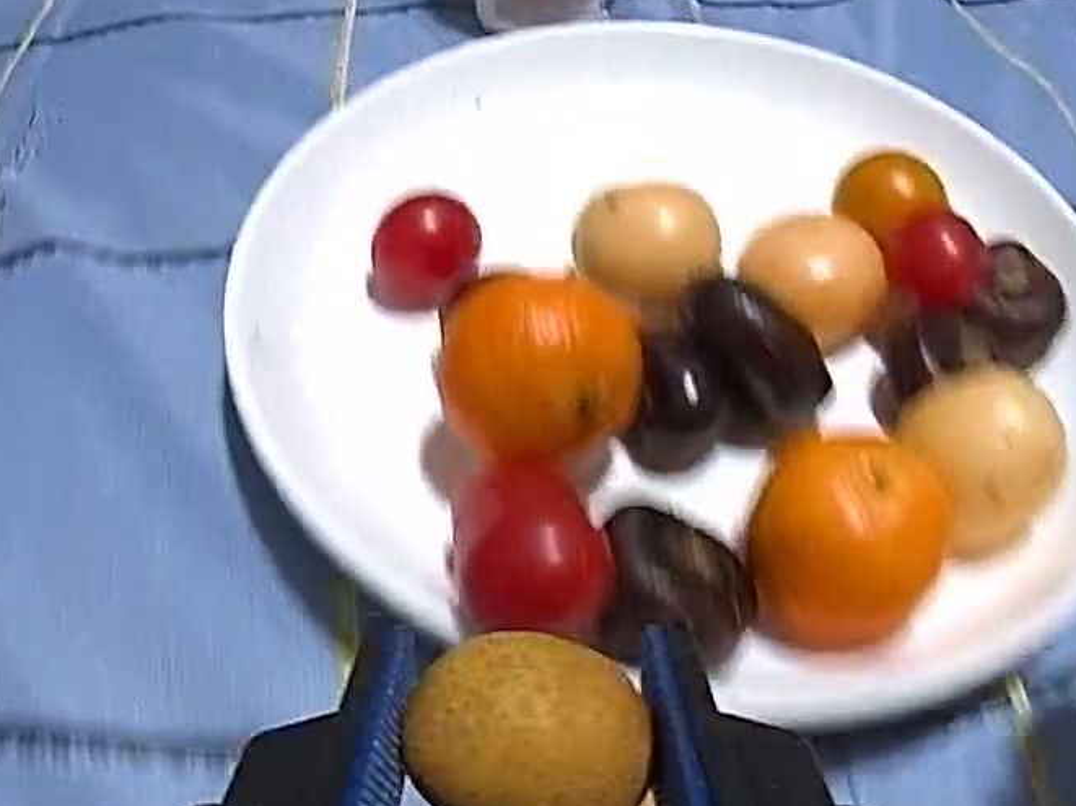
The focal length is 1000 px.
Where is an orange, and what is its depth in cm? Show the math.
Location: (848, 523)
Edge pixels: (830, 650), (862, 434)
Span in the image = sqrt((862 - 830)**2 + (650 - 434)**2) = 218 px
Real span ~ 4.7 cm
Distance from the camera = focal length * real span / span in the image = 1000 * 4.7 / 218 = 21.6 cm
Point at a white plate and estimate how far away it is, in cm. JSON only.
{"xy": [523, 126], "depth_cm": 33.6}
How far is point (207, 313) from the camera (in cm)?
29.2
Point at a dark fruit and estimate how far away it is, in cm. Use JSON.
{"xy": [677, 575], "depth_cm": 19.4}
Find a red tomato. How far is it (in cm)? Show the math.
Location: (424, 243)
Edge pixels: (426, 194), (426, 310)
Span in the image = 310 - 194 = 116 px
Real span ~ 3.2 cm
Distance from the camera = focal length * real span / span in the image = 1000 * 3.2 / 116 = 27.6 cm
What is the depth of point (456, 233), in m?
0.273
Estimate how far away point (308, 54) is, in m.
0.392
